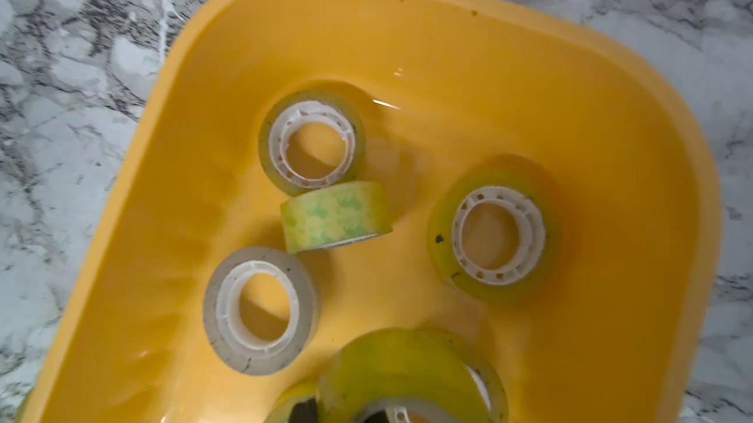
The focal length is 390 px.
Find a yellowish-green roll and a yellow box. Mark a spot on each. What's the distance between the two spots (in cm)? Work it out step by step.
Yellowish-green roll: at (339, 214), depth ≈ 14.8 cm
Yellow box: at (471, 77), depth ≈ 14.1 cm
Gap in the image plane ≈ 6.7 cm
Depth gap = 14.8 − 14.1 = 0.7 cm
Straight-line distance = √(gap in the image plane² + depth gap²) = √(6.7² + 0.7²) = 6.7 cm
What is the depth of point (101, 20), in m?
0.204
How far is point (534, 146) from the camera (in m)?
0.158
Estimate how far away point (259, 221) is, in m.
0.174
